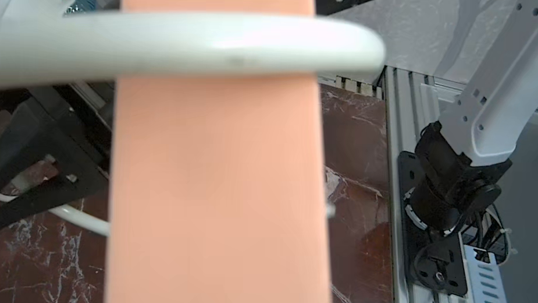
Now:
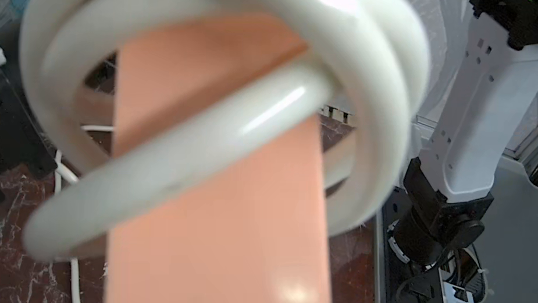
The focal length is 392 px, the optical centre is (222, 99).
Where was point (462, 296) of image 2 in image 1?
[484, 258]
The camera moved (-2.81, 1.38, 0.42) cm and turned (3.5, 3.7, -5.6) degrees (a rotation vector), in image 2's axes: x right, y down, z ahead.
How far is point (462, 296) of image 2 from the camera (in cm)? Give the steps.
Match in image 1: (484, 258)
Lens distortion: small, but non-square pixels can throw off triangulation
Estimated depth ≈ 51.0 cm
